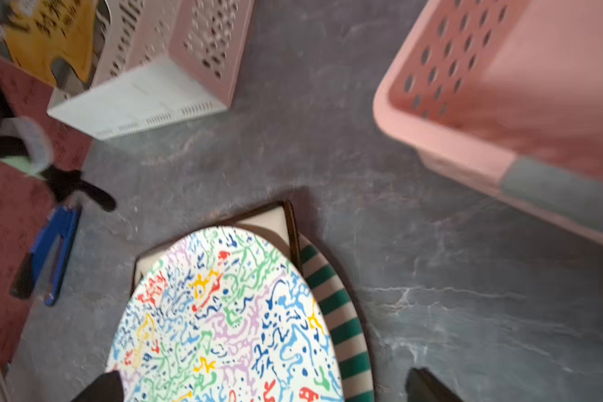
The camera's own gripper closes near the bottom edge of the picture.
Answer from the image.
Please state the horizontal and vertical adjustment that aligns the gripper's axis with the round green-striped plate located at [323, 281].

right 4.6 centimeters, down 5.3 centimeters

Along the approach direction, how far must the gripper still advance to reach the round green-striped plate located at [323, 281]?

12.0 centimeters

